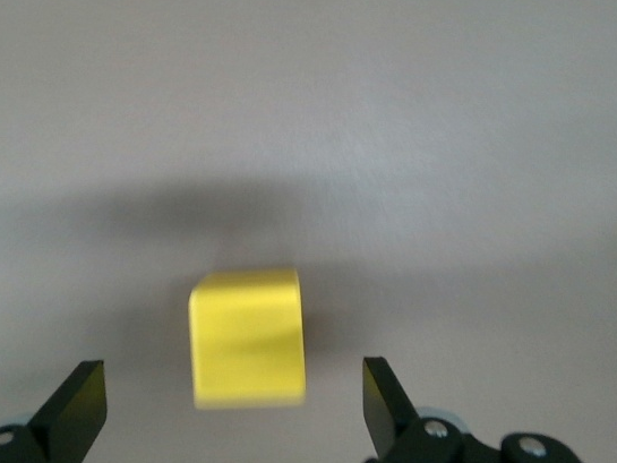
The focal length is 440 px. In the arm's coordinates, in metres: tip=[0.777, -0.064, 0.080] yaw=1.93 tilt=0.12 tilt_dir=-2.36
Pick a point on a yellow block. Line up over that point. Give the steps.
Yellow block: at (247, 335)
Spot straight below the gripper: (241, 340)
Error right in the image ≈ 0.003 m
Error up in the image ≈ 0.001 m
Image right, in the arm's axes = (cos(yaw), sin(yaw)) = (cos(1.93), sin(1.93)) = (-0.352, 0.936)
Image up, in the arm's axes = (-sin(yaw), cos(yaw)) = (-0.936, -0.352)
Move = error right × image right + error up × image up = 0.003 × (-0.352, 0.936) + 0.001 × (-0.936, -0.352) = (-0.002, 0.002) m
Goal = tip + move = (0.777, -0.064) + (-0.002, 0.002) = (0.775, -0.062) m
Distance to move = √((-0.002)² + 0.002²) = 0.003 m
Already lined up (within 0.02 m)? 0.003 < 0.02, so yes
